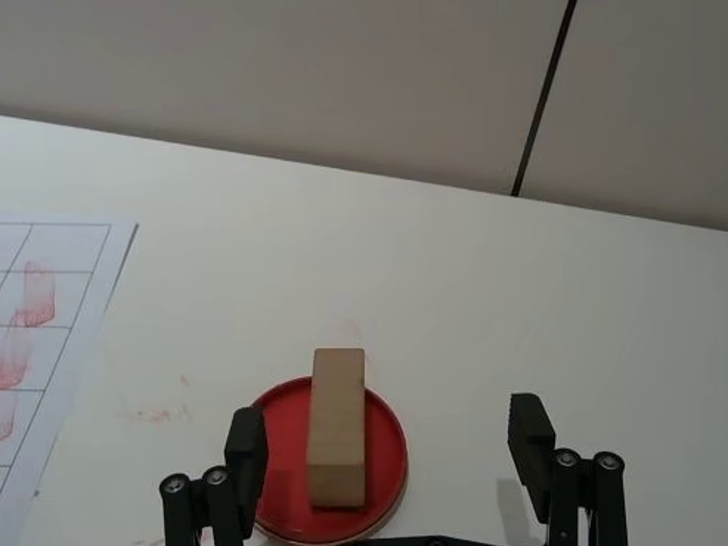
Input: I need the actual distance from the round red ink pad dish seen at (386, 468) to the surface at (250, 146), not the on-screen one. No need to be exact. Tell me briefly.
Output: Approximately 0.22 m.
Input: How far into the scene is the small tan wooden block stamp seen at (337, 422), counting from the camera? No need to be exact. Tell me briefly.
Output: 0.19 m.
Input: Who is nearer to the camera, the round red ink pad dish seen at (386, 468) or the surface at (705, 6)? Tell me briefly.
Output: It looks like the round red ink pad dish seen at (386, 468) is nearer.
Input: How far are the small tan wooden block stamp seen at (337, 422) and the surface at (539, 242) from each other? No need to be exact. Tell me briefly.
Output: ~0.16 m
